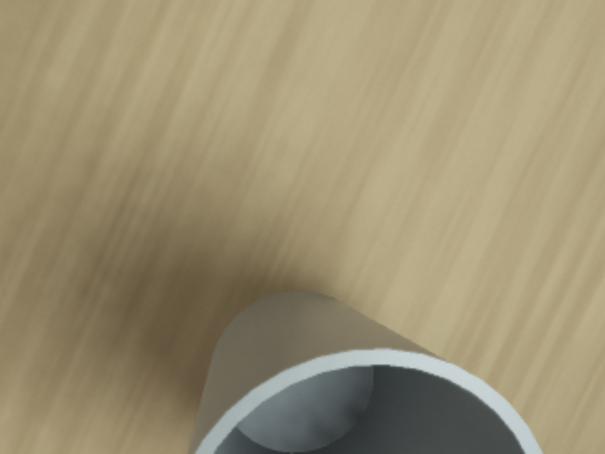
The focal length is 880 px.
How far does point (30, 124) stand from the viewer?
0.25m

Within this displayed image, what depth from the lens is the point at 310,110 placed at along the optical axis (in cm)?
26.3

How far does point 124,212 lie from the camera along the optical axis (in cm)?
25.9

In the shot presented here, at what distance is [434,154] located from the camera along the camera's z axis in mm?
270

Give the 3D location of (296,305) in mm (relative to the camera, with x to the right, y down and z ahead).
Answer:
(-2, 21, 236)

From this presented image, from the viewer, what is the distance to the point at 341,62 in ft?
0.86

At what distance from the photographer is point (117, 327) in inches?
10.38

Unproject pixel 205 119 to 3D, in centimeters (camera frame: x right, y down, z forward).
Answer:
(-2.9, -3.2, 25.9)

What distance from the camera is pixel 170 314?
265 mm

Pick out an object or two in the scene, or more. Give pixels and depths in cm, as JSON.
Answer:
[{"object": "cup", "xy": [352, 451], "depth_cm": 26.4}]

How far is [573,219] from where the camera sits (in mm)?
279
